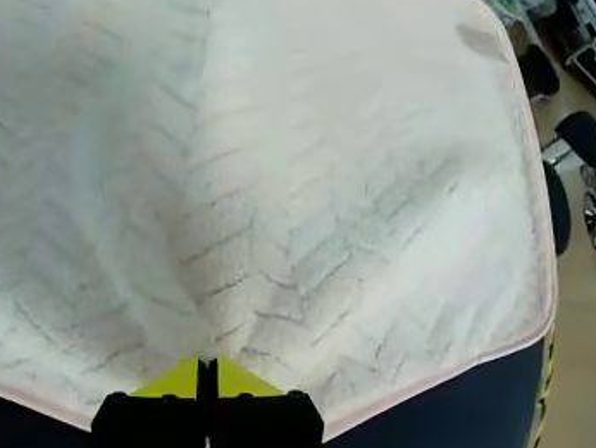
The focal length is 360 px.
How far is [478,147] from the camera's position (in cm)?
27.5

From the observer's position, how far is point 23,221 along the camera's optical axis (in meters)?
0.15

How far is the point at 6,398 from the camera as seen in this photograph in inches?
5.00

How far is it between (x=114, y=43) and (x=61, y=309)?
161 mm

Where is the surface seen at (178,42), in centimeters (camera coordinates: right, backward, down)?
(-6.9, -19.8, -11.5)

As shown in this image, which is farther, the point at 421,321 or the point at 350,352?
the point at 421,321

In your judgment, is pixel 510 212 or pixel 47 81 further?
pixel 510 212

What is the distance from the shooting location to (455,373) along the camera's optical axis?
0.752ft

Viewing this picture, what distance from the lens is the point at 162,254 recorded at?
17.1 cm

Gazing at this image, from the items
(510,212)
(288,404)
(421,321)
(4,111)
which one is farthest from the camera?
(510,212)

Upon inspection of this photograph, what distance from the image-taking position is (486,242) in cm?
25.9

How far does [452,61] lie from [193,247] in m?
0.28

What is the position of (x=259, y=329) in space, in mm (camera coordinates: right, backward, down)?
(-19, -180, 54)

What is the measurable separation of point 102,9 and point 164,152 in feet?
0.39

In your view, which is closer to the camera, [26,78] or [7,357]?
[7,357]

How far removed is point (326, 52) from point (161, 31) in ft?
0.37

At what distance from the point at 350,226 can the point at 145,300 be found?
121 mm

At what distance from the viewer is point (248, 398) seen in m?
0.09

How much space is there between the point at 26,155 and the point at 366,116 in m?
0.21

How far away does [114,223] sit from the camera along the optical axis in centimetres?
16.6

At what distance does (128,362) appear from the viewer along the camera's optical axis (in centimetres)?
14.3

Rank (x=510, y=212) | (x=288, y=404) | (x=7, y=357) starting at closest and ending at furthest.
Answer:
(x=288, y=404), (x=7, y=357), (x=510, y=212)

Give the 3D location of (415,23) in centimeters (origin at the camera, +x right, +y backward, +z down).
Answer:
(11.7, -28.2, -17.7)
